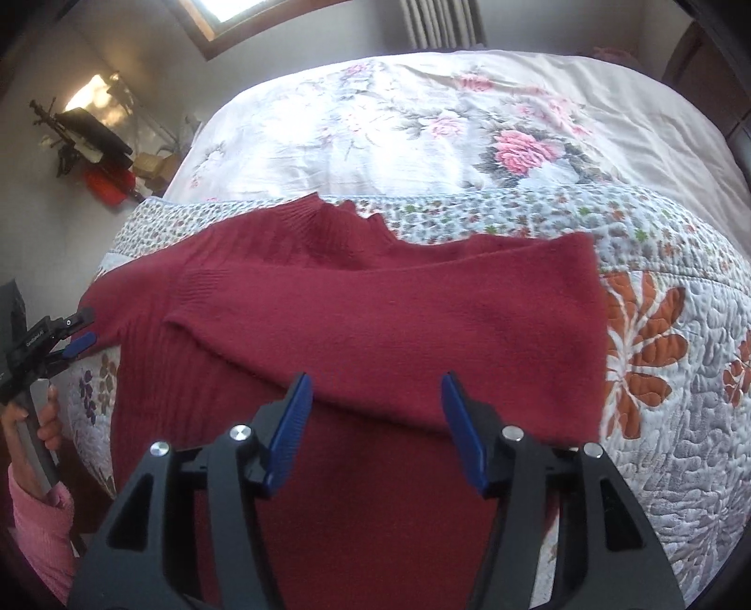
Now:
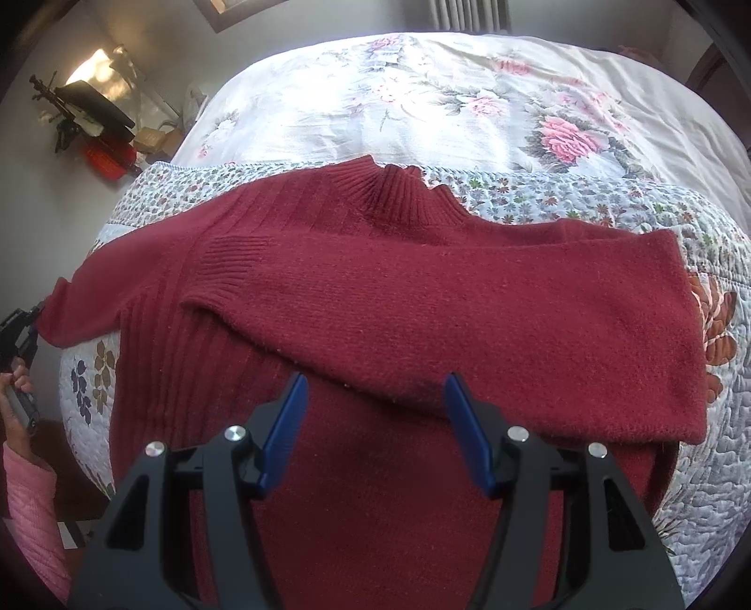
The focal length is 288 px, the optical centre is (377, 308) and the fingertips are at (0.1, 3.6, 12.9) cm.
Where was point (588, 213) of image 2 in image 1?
[506, 225]
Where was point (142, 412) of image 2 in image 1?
[139, 414]
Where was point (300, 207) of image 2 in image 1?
[255, 242]
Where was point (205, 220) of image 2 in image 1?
[186, 254]
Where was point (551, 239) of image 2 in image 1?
[459, 255]
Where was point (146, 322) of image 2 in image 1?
[140, 337]
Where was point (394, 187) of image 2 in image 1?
[328, 221]
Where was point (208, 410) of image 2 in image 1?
[188, 416]
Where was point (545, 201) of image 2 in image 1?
[468, 219]
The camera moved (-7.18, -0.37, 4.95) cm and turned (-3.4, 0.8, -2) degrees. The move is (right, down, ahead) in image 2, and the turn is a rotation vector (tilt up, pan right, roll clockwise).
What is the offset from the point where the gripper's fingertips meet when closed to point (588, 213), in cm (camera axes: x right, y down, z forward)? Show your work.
Same point in image 1: (506, 225)
Lens distortion: too large to triangulate
Estimated depth ≈ 21.1 cm
Right of the camera ≈ 20.3 cm
Down from the camera ≈ -9.1 cm
From the fingertips = (right, down, depth) − fingertips = (20.3, -9.1, 21.1) − (0.1, 3.6, 12.9) = (20.2, -12.7, 8.2) cm
Is that point where the fingertips would close? no
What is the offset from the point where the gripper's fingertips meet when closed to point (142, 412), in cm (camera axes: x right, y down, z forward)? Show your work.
Same point in image 1: (139, 414)
Lens distortion: too large to triangulate
Estimated depth ≈ 20.1 cm
Right of the camera ≈ -23.4 cm
Down from the camera ≈ 10.4 cm
From the fingertips = (right, down, depth) − fingertips = (-23.4, 10.4, 20.1) − (0.1, 3.6, 12.9) = (-23.5, 6.8, 7.2) cm
Is that point where the fingertips would close? no
